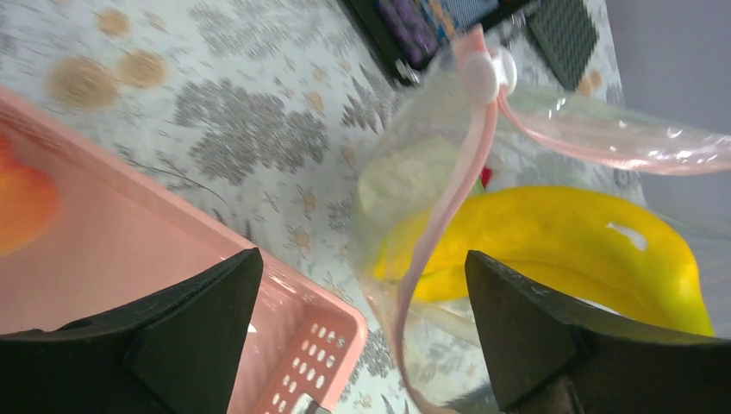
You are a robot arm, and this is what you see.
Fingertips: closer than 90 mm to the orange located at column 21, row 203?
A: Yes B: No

B

